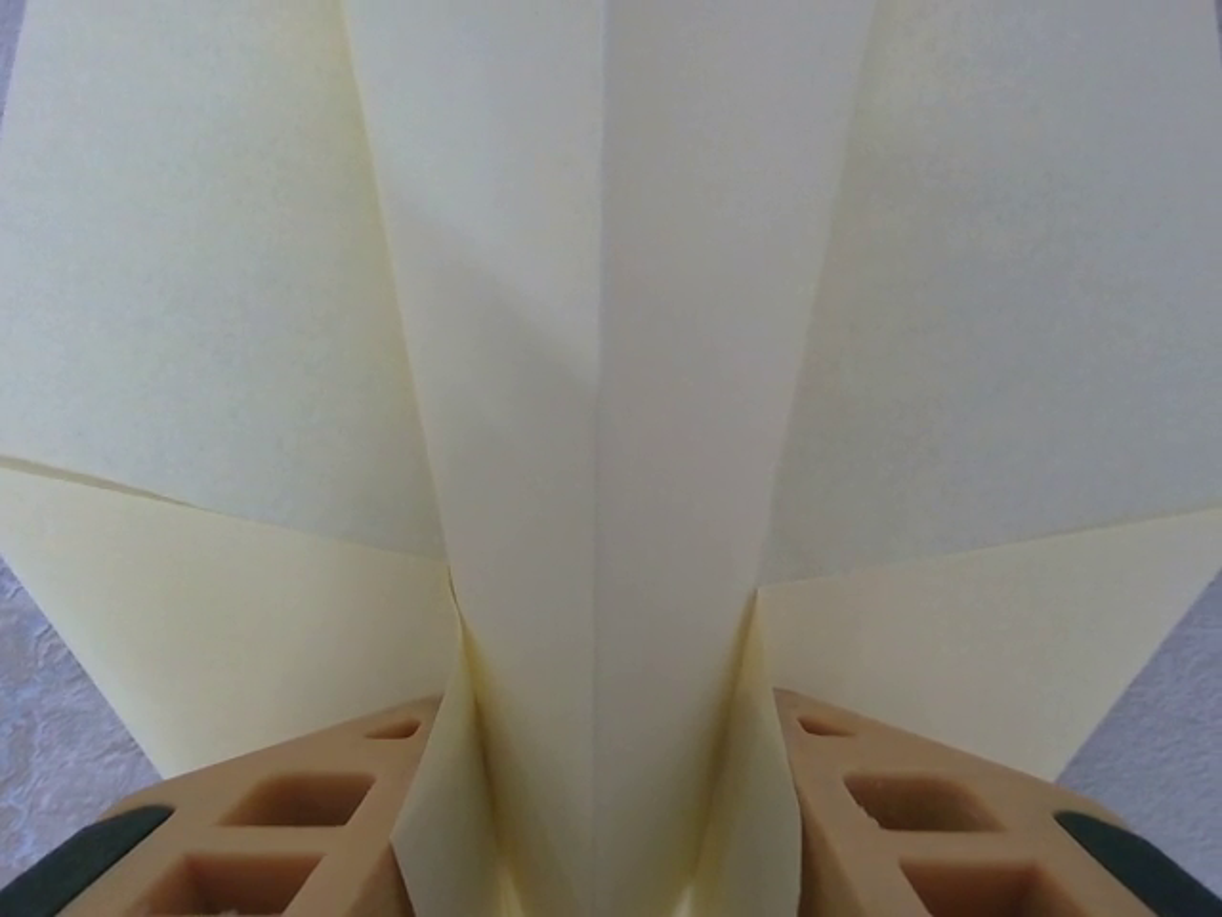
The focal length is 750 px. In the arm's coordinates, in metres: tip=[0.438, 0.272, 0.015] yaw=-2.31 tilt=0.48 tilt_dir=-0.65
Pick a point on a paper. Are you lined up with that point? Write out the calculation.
Paper: pixel (201, 333)
Where the gripper would land: (612, 725)
Gap right in the image ≈ -0.046 m
Gap up in the image ≈ 0.047 m
Image right, in the arm's axes = (cos(yaw), sin(yaw)) = (cos(-2.31), sin(-2.31)) = (-0.674, -0.739)
Image up, in the arm's axes = (-sin(yaw), cos(yaw)) = (0.739, -0.674)
Move = gap right × image right + gap up × image up = -0.046 × (-0.674, -0.739) + 0.047 × (0.739, -0.674) = (0.066, 0.002) m
Target = tip + move = (0.438, 0.272) + (0.066, 0.002) = (0.504, 0.274) m
Distance to move = √(0.066² + 0.002²) = 0.066 m
Lined up (within 0.02 m)? 0.066 ≥ 0.02, so no
